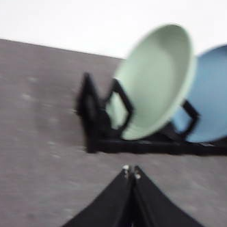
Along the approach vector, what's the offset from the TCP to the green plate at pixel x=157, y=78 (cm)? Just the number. 39.4
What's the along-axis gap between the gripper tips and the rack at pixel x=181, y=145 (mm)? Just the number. 360
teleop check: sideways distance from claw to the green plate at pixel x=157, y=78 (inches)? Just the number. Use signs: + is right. 1.7
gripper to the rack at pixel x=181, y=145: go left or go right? right
